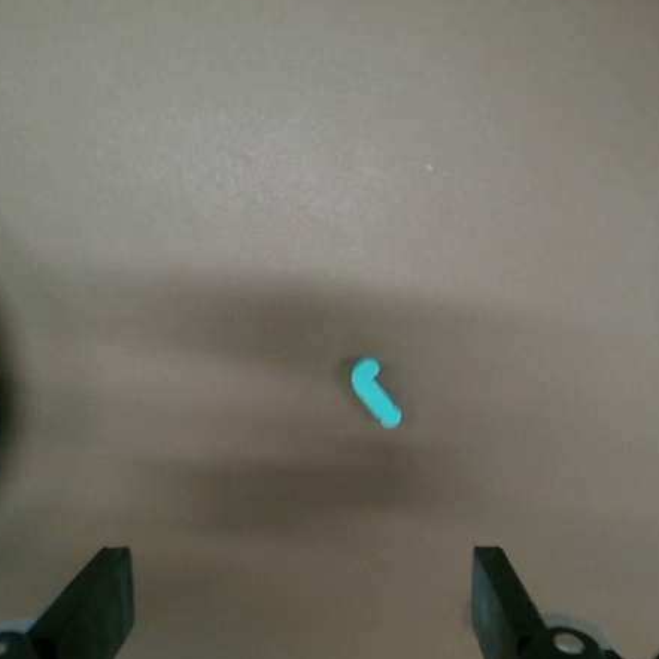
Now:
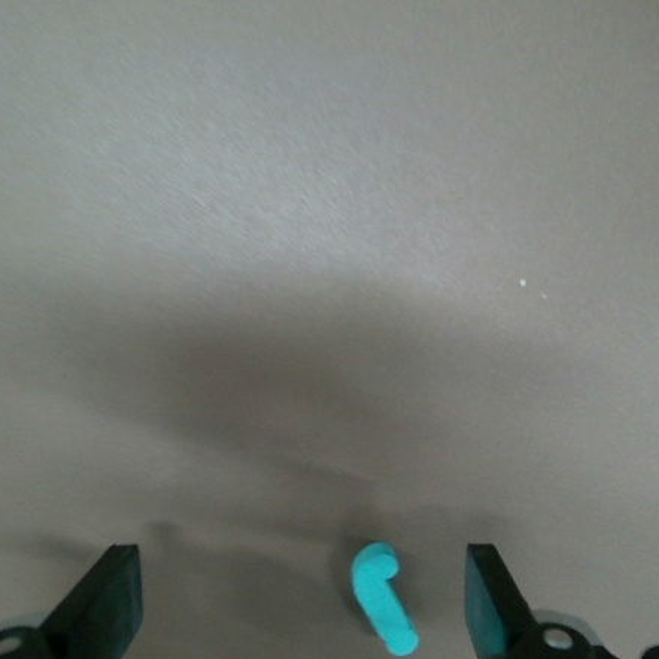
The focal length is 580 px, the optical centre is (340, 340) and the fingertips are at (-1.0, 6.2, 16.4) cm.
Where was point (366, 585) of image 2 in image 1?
[361, 383]
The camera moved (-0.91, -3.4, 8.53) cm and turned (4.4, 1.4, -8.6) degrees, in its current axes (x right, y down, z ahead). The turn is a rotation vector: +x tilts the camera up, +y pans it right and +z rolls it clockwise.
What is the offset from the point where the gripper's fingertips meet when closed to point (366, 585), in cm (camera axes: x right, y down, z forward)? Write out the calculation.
Same point in image 1: (361, 383)
Lens distortion: small
With the camera's turn undone = (361, 383) rotated by (-4.4, -1.4, 8.6) degrees = (337, 430)
Disparity in y = 430 - 585 = -155 px
Pixels from centre = 430 - 340 = 90 px
Depth = (focal length × move down - pixels from centre × move ahead) / disparity = (580 × (-3.4) - 90 × 8.53) / (-155) = (-1972 - 767.7) / (-155) = -2739.7 / (-155) = 17.7 cm
Right of the camera = (x - centre x) × depth / focal length = (366 - 340) × 17.7 / 580 = 0.8 cm
Down from the camera = (y - centre y) × depth / focal length = (585 - 340) × 17.7 / 580 = 7.5 cm
From the fingertips = (right, down, depth) - fingertips = (0.8, 7.5, 17.7) - (-1.0, 6.2, 16.4) = (1.8, 1.3, 1.3) cm
Between the fingers? maybe
